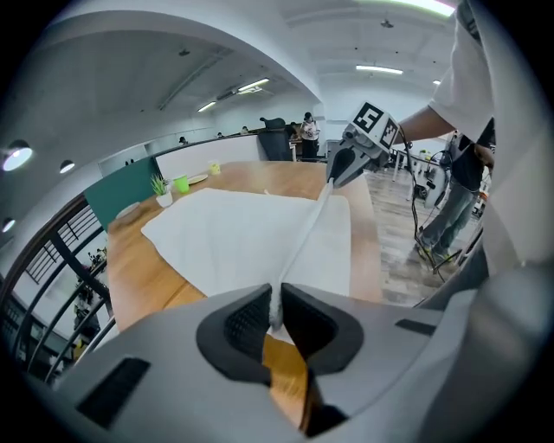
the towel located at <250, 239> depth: 24 cm
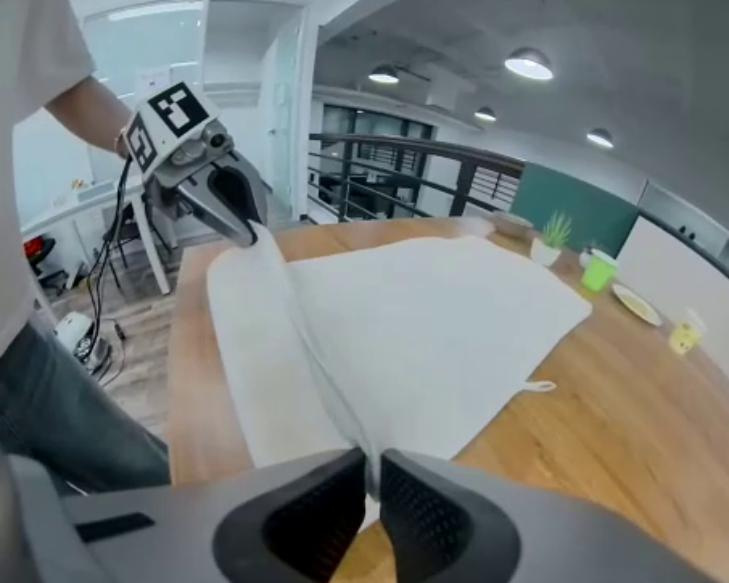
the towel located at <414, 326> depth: 26 cm
